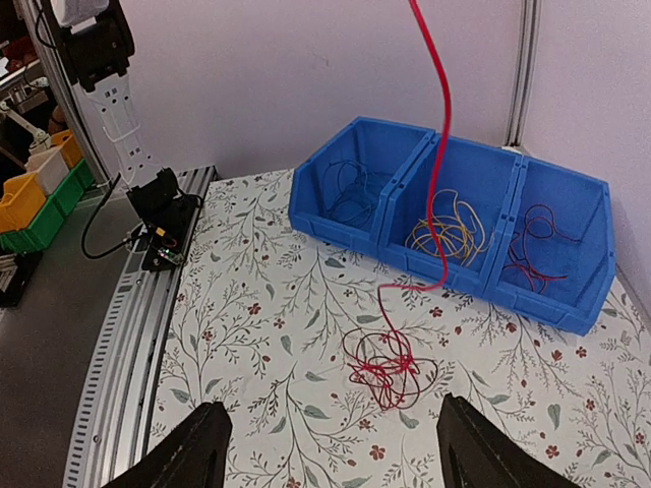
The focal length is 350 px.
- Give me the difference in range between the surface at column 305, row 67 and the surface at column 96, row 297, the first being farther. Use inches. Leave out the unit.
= 4.5
